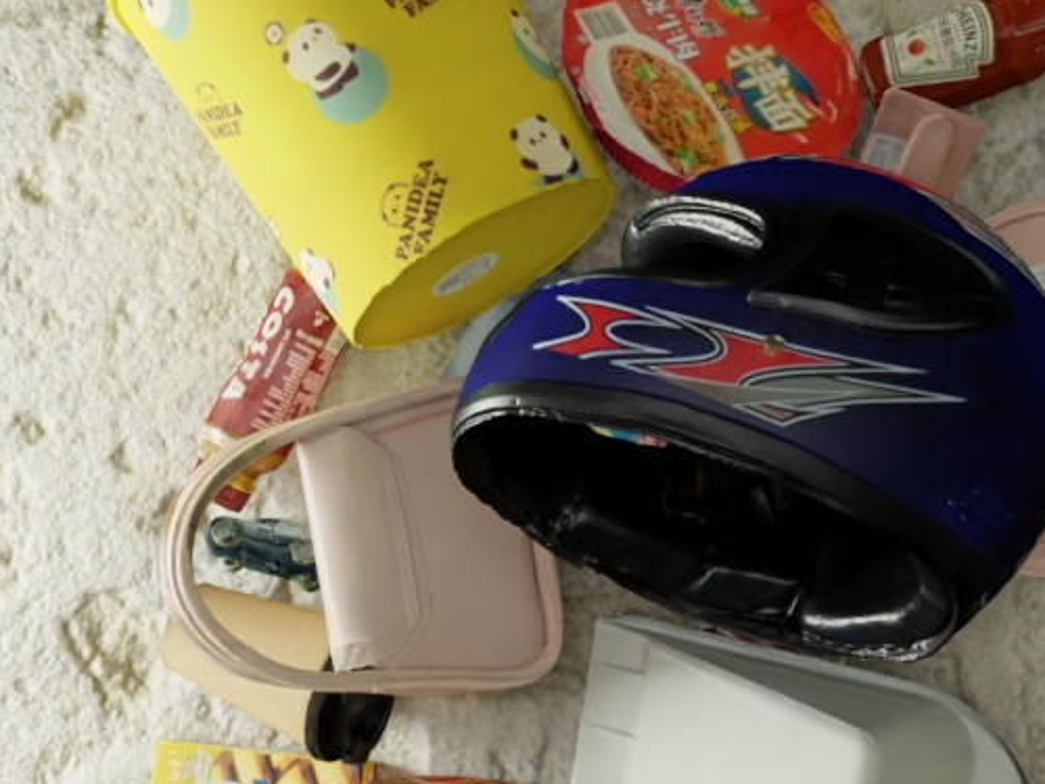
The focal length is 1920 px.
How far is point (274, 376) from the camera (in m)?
1.20
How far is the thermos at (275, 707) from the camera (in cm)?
119.8
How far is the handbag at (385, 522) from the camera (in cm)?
113.0
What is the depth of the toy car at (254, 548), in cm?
122.8
